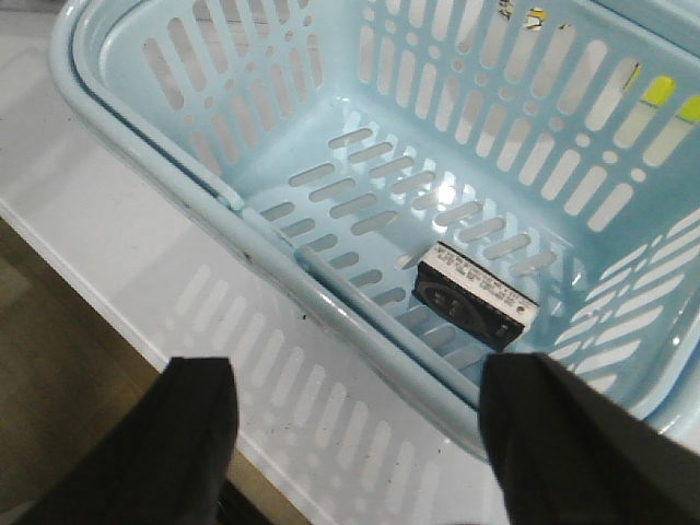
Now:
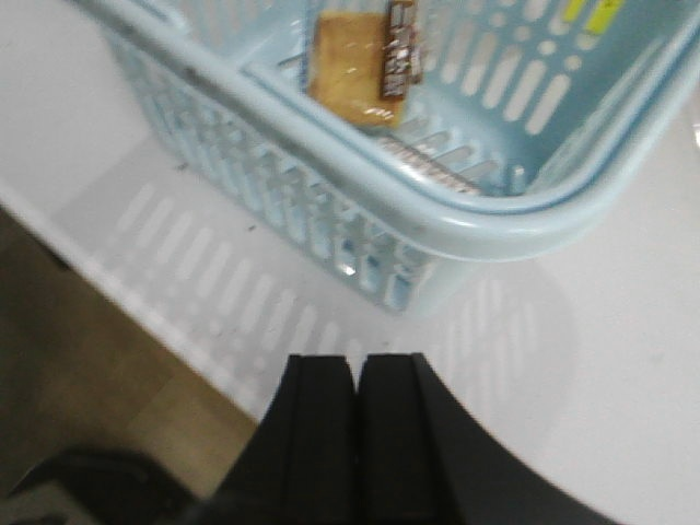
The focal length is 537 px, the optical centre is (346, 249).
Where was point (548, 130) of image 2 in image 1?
[611, 230]
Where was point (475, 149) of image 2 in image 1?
[532, 237]
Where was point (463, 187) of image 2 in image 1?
[519, 304]
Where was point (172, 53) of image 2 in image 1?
[230, 236]
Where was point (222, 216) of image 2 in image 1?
[276, 303]
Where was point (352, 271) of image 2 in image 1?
hidden
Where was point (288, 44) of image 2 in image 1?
[339, 122]
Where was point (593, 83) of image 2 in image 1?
[659, 199]
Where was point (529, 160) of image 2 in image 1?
[591, 253]
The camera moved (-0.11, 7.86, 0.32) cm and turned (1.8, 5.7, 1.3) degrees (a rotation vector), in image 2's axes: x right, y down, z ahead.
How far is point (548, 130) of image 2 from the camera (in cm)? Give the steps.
Match in image 1: (611, 230)
Lens distortion: small
Corrected for the turn = (611, 230) rotated by (-1.8, -5.7, -1.3) degrees = (547, 242)
Shift in y = 242 − 130 = 112 px
Pixels from centre = 242 − 249 = -7 px
Depth = (focal length × move down − pixels from centre × move ahead) / shift = (537 × 7.86 − (-7) × 0.32) / 112 = (4220.82 − (-2.24)) / 112 = 4223.06 / 112 = 37.7 cm
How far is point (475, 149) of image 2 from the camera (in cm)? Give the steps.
Match in image 1: (532, 237)
Lens distortion: small
Corrected for the turn = (532, 237) rotated by (-1.8, -5.7, -1.3) degrees = (474, 250)
Shift in y = 250 − 149 = 101 px
Pixels from centre = 250 − 249 = 1 px
Depth = (focal length × move down − pixels from centre × move ahead) / shift = (537 × 7.86 − 1 × 0.32) / 101 = (4220.82 − 0.32) / 101 = 4220.5 / 101 = 41.8 cm
